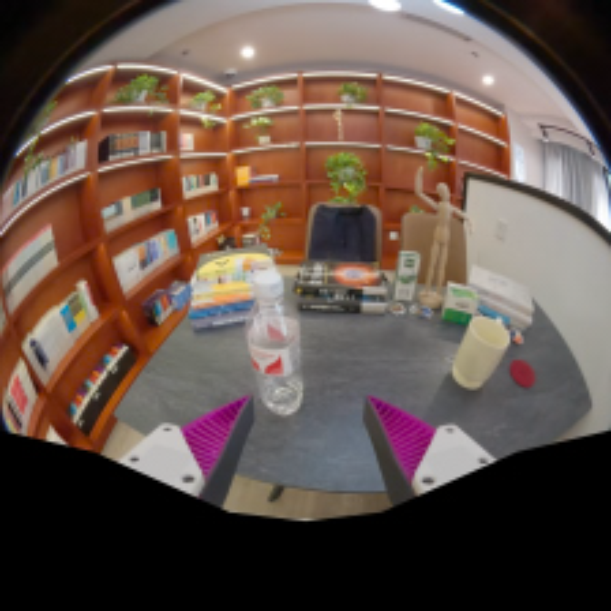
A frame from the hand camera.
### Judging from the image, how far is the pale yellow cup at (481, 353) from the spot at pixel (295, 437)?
Approximately 32 cm.

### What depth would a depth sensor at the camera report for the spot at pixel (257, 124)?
Close to 193 cm.

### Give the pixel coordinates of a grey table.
(342, 410)

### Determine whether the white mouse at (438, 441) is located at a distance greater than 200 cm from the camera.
I don't see a white mouse.

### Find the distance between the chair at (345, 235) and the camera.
It's 115 cm away.

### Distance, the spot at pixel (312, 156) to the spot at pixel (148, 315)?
My estimate is 223 cm.

